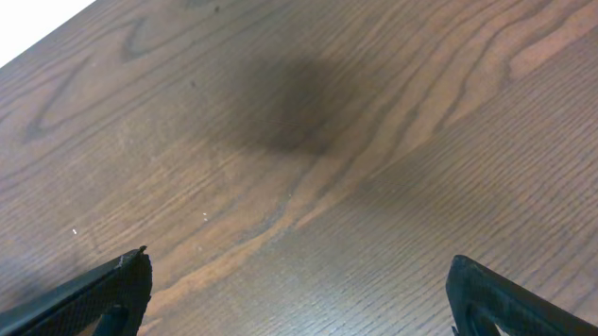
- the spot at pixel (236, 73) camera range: 30 centimetres.
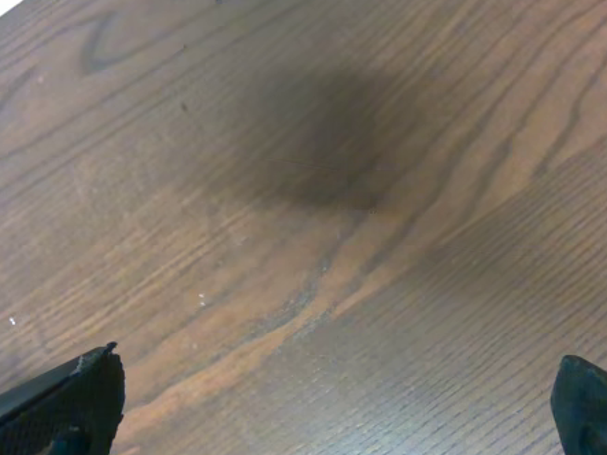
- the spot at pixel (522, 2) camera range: 27 centimetres.
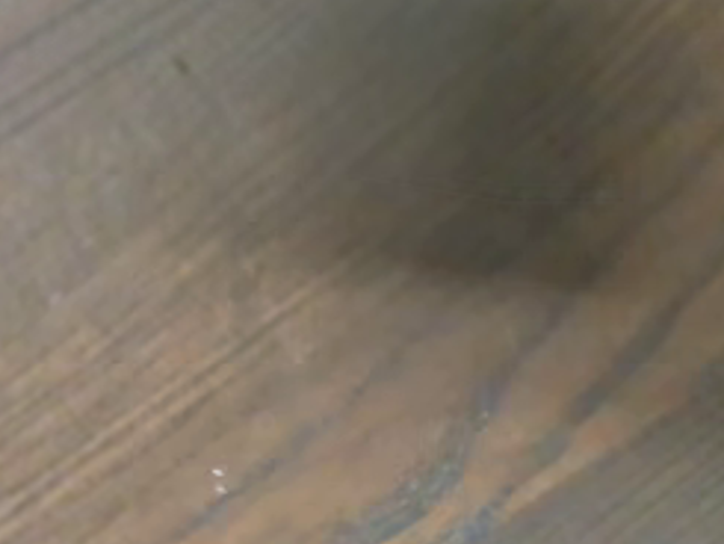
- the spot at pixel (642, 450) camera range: 25 centimetres.
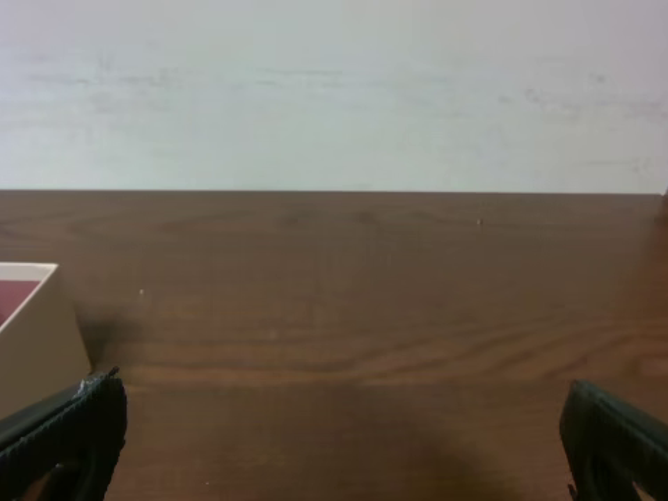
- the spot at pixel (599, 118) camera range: 58 centimetres.
